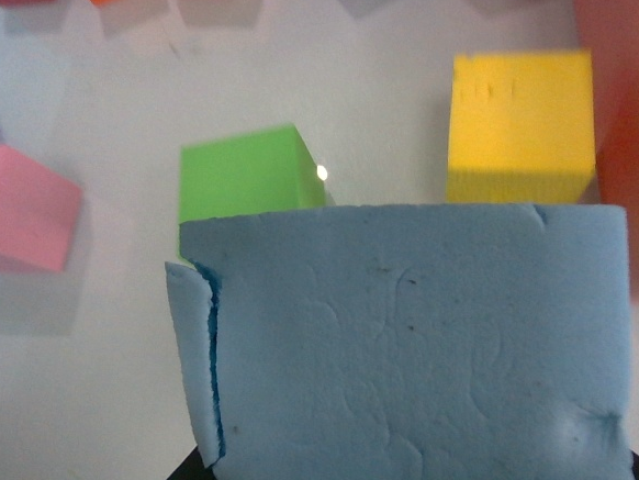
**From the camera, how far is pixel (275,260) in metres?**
0.065 meters

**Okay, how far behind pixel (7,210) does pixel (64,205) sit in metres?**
0.043 meters

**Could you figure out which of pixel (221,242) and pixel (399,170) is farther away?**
Pixel (399,170)

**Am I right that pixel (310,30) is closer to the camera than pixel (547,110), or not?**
No

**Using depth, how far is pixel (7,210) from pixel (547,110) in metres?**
0.287 meters

